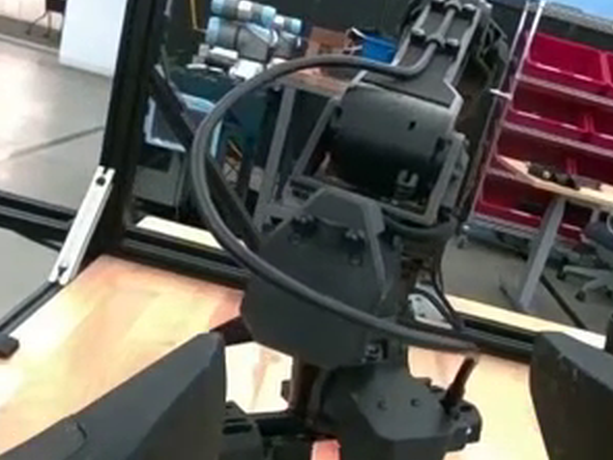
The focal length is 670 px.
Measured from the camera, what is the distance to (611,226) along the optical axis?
146.06 inches

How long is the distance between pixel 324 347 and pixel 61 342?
37.7cm

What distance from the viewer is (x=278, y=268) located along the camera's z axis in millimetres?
288

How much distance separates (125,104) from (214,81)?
203.5cm

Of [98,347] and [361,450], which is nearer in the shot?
[361,450]

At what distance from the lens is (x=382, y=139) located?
0.341m

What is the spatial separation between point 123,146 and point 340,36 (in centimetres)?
324.6

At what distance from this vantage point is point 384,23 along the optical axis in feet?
14.880

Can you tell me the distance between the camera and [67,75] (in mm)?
5195

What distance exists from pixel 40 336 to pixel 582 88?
4142 mm

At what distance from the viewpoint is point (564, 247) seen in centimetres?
402.9

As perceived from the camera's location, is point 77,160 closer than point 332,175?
No

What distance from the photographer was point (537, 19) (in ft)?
14.177

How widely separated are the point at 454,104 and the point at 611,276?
403.4cm

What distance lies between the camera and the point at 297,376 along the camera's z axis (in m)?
0.365

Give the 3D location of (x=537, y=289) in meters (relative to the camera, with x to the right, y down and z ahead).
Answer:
(1.319, 0.339, 3.823)

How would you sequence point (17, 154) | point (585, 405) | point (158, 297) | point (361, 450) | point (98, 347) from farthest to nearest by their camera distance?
point (17, 154) → point (158, 297) → point (98, 347) → point (361, 450) → point (585, 405)

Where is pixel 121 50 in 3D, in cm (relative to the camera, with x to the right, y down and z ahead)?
(-20.3, -19.6, 74.3)

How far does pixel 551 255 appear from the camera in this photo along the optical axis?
415.9 centimetres

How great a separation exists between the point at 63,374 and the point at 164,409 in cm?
51.9

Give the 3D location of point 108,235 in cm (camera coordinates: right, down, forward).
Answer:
(-23.4, 0.7, 79.8)

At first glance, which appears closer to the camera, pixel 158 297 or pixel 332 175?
pixel 332 175

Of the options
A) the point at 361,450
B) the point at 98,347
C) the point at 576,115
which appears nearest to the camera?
the point at 361,450
